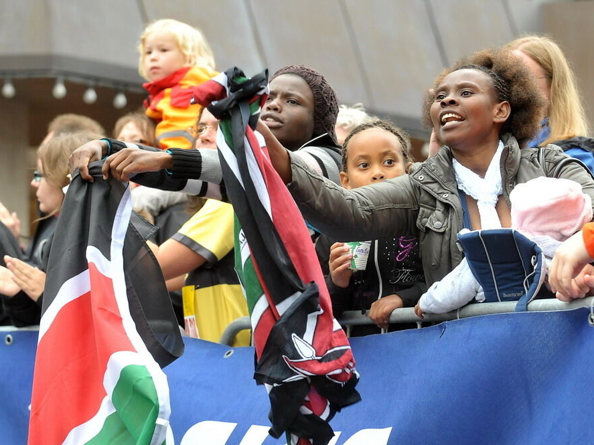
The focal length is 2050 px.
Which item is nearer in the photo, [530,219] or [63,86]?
[530,219]

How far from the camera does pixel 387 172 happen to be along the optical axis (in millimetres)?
8781

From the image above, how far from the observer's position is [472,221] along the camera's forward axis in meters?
7.31

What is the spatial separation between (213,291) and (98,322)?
8.85 feet

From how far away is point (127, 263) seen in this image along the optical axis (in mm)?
7188

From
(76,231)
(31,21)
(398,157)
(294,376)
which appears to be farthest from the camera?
(31,21)

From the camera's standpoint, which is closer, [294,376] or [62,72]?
[294,376]

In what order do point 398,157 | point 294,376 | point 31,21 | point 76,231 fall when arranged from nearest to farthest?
point 294,376
point 76,231
point 398,157
point 31,21

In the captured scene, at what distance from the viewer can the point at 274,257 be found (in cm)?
616

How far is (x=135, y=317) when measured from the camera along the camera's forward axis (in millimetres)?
7001

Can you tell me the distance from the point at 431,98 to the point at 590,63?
76.9 feet

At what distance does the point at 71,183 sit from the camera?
7.23m

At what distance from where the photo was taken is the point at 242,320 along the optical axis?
856cm

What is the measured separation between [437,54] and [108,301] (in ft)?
71.8

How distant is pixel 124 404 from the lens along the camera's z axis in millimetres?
6544

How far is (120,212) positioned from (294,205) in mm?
982

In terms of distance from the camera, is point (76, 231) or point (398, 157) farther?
point (398, 157)

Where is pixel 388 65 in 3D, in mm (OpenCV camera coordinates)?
(1199, -2057, 26795)

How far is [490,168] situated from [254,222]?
147 centimetres

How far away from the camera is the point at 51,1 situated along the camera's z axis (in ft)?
68.9

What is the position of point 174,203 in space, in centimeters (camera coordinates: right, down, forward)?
(-66, -11, 1110)

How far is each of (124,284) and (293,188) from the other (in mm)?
687

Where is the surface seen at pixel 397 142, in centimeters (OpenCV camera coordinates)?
(44, -35, 894)
